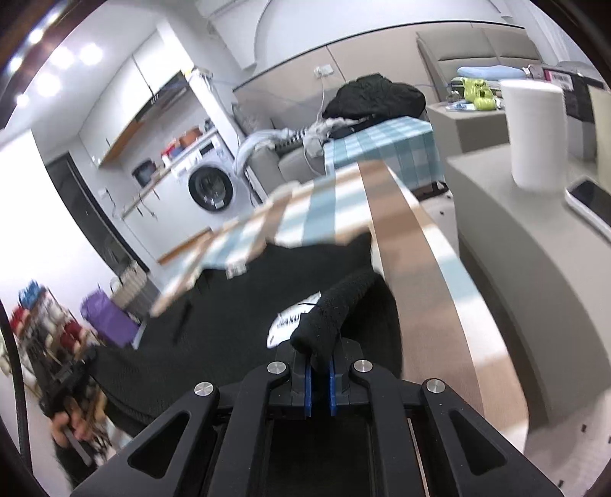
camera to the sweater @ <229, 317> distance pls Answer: 0.328 m
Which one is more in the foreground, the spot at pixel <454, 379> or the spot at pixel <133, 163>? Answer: the spot at pixel <454, 379>
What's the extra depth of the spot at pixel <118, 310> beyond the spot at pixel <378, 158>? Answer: 0.291 m
